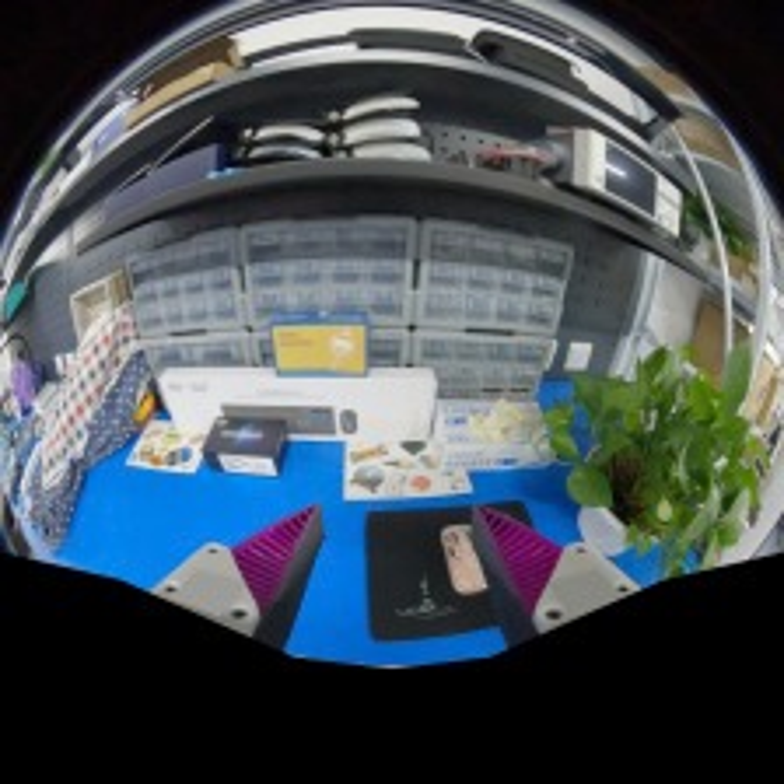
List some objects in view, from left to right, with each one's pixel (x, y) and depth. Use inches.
sticker sheet: [162, 449], 19.6 in
clear plastic drawer cabinet: [194, 285], 17.6 in
clear plastic drawer cabinet: [229, 348], 20.4 in
small black box: [232, 446], 18.4 in
yellow and blue box: [302, 341], 17.8 in
clear plastic drawer cabinet: [362, 264], 17.9 in
clear plastic drawer cabinet: [390, 348], 21.2 in
white keyboard box: [390, 404], 20.7 in
sticker sheet: [400, 470], 20.3 in
black mouse pad: [411, 596], 12.9 in
clear plastic drawer cabinet: [467, 365], 22.5 in
clear plastic drawer cabinet: [470, 278], 18.6 in

